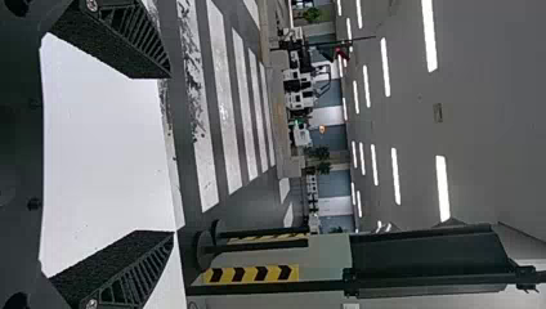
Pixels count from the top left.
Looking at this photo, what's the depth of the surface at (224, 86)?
Approx. 3.35 m

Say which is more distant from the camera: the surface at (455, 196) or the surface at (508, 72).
The surface at (455, 196)

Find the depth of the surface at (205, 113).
Approx. 2.68 m

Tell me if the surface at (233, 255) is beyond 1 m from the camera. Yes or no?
Yes

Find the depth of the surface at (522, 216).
Approx. 2.34 m

